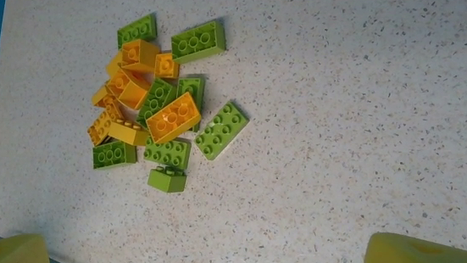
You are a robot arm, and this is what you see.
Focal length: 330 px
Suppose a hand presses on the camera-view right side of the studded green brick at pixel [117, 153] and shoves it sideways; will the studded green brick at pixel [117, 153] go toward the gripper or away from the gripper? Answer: away from the gripper
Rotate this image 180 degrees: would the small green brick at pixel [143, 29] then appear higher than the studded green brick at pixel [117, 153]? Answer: no
